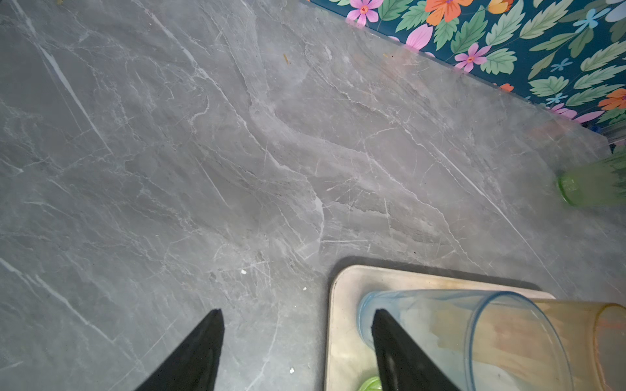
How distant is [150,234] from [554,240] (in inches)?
24.55

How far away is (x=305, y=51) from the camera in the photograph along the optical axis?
337 millimetres

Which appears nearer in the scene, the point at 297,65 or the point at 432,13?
the point at 297,65

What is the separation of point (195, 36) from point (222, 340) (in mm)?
339

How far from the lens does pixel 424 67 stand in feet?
1.34

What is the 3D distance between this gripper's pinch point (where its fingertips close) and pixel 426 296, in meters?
0.14

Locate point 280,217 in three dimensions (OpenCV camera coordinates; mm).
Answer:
(-25, 23, 260)

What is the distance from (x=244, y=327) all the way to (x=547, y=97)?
0.77 metres

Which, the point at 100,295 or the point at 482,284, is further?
the point at 482,284

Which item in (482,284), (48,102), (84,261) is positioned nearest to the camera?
(84,261)

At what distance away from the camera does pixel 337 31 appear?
36.8cm

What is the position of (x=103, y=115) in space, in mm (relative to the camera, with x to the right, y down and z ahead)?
(-210, -82, 234)

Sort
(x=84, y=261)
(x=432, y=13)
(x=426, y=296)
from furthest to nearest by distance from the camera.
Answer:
(x=432, y=13)
(x=84, y=261)
(x=426, y=296)

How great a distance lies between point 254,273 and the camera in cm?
23.6

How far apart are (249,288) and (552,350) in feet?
0.77

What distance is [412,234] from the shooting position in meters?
0.31

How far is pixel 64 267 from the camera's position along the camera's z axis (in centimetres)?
19.3

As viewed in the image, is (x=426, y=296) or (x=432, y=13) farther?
(x=432, y=13)

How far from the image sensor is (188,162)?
24.6 cm

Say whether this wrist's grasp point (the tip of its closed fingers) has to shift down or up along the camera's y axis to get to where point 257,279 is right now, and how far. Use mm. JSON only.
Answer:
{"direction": "down", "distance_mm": 31}

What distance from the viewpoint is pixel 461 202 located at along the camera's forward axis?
1.142 feet

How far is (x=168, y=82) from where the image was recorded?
263 mm

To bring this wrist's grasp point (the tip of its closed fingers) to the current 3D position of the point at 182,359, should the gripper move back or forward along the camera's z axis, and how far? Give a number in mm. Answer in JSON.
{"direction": "back", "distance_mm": 27}

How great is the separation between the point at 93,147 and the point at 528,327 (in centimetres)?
39.9

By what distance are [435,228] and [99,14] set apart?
50.3 cm

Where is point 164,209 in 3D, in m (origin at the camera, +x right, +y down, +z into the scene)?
(-0.141, 0.011, 0.228)

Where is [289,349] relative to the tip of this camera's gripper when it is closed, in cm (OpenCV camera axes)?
(-1.1, 9.7, 13.3)
